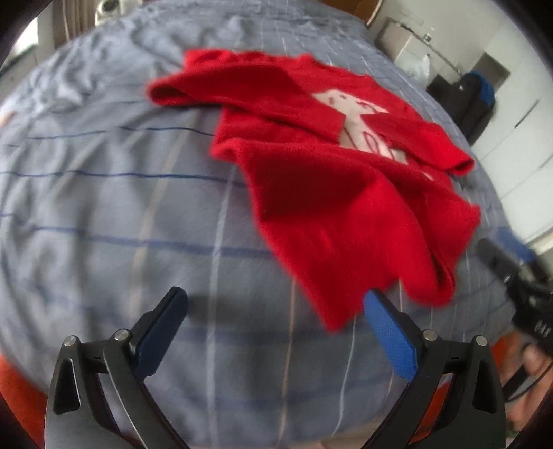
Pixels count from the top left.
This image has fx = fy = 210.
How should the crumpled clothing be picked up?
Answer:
Pinch a raised fold or an edge gently and lift it slowly so the fabric doesn't snag or pull the cover beneath it.
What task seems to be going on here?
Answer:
Spreading out or folding a garment
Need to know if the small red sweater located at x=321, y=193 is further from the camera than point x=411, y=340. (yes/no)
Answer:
yes
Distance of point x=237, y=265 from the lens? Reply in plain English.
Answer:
The distance from the camera to point x=237, y=265 comes out to 13.1 cm.
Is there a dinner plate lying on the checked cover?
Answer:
No, there is no dinner plate on the checked cover.
